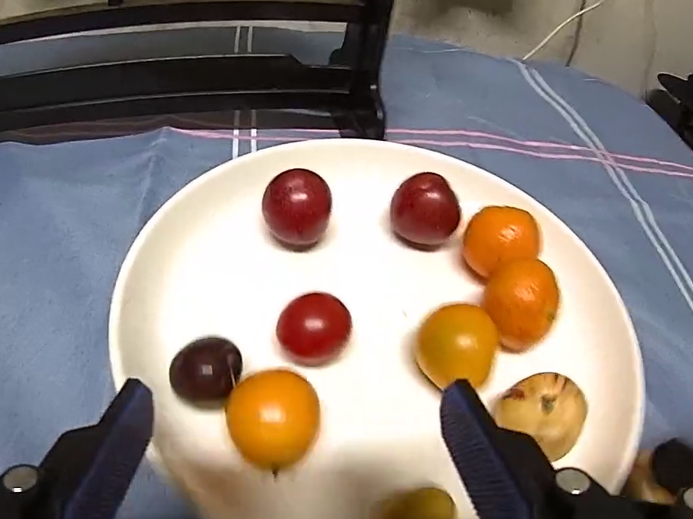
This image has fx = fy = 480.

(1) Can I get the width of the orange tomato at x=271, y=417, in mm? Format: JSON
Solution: {"value_mm": 34}
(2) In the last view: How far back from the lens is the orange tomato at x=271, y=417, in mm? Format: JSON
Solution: {"value_mm": 160}
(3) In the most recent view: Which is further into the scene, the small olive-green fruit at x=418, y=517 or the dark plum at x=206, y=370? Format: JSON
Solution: {"value": "dark plum"}
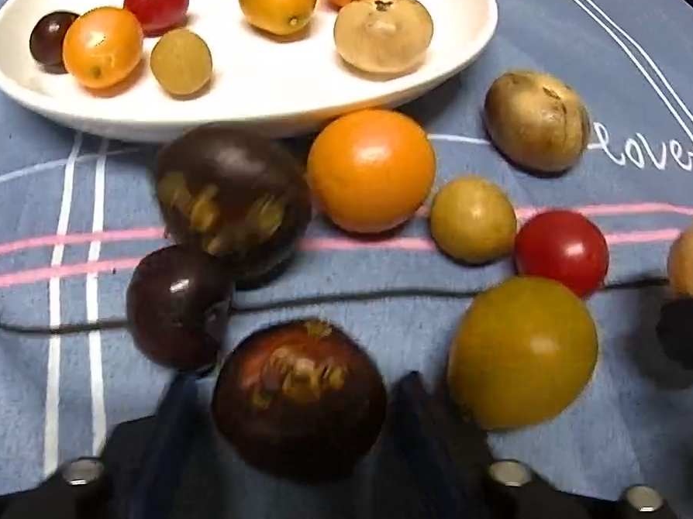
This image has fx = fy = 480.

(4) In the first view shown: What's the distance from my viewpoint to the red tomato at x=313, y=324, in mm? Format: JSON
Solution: {"value_mm": 197}
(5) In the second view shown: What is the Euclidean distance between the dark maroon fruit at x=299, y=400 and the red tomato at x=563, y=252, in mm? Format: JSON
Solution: {"value_mm": 87}
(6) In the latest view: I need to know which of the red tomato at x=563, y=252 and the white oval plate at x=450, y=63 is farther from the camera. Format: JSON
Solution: {"value": "white oval plate"}
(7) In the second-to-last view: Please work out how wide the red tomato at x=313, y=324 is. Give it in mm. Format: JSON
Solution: {"value_mm": 32}
